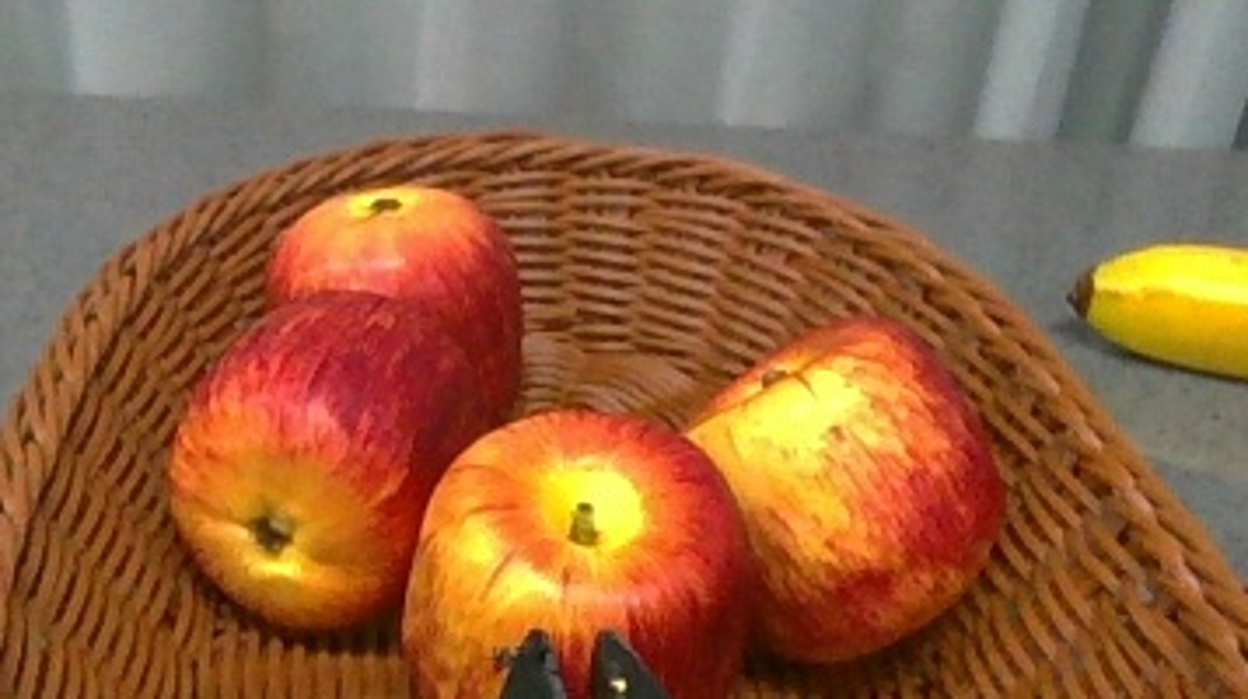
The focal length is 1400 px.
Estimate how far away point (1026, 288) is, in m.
0.511
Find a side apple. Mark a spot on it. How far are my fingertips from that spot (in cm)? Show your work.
Where the fingertips would meet: pixel (541, 657), depth ≈ 10.2 cm
Side apple: pixel (323, 428), depth ≈ 28.4 cm
Forward = object depth − fingertip depth = 28.4 − 10.2 = 18.2 cm
Right of the fingertips ≈ -2.8 cm
Down from the fingertips ≈ -0.8 cm
Straight-line distance = √(forward² + right² + down²) = √(18.2² + (-2.8)² + (-0.8)²) = 18.4 cm
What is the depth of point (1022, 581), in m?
0.296
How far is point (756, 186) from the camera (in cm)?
41.1
